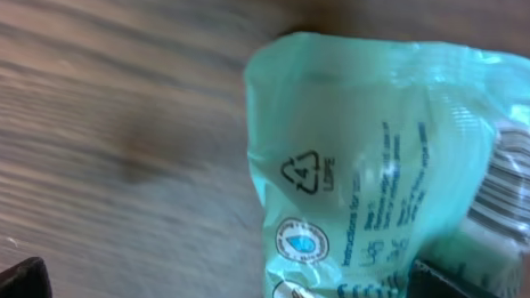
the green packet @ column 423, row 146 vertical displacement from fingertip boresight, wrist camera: 3.5 cm up
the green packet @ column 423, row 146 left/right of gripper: Right
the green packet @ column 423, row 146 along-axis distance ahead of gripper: 0.6 cm
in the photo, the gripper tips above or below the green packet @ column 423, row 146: Below
